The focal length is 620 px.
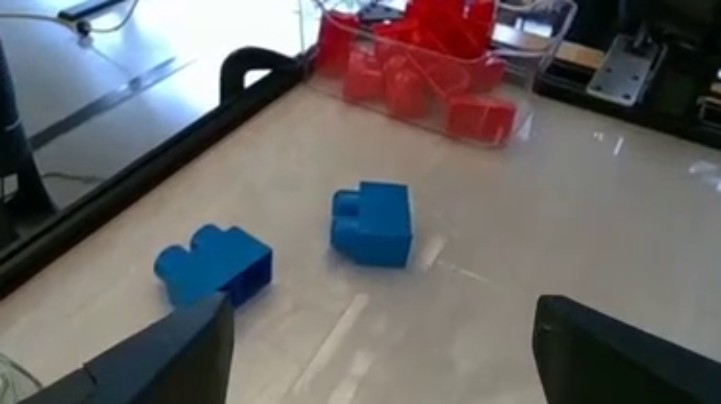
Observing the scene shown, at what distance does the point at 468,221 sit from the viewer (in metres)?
0.524

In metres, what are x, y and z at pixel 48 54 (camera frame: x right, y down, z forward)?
(-1.285, -0.608, 2.465)

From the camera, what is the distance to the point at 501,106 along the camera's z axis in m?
0.605

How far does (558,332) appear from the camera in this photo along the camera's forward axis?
97 mm

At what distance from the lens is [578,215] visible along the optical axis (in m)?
0.547

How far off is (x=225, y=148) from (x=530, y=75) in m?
0.292

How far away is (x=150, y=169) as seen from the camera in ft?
1.667

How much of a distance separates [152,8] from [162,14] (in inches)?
2.77

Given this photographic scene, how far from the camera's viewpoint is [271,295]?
0.435 m

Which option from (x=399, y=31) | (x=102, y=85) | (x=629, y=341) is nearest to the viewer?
(x=629, y=341)

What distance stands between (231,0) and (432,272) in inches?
113.51

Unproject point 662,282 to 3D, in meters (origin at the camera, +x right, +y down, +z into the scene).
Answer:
(0.230, 0.062, 0.492)

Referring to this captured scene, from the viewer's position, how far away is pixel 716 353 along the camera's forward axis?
43.9cm

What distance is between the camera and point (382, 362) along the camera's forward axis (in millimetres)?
401

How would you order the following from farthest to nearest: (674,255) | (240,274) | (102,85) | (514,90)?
(102,85)
(514,90)
(674,255)
(240,274)

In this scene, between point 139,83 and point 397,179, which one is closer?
point 397,179

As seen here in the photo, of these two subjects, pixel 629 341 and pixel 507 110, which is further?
pixel 507 110

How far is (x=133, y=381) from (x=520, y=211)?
50.1cm

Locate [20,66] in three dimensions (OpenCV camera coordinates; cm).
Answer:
(-135.6, -54.3, 237.1)

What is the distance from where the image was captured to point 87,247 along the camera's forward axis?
0.448m

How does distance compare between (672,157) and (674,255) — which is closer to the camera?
(674,255)

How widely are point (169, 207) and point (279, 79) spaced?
0.221 m

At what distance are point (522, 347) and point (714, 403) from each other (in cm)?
37.0
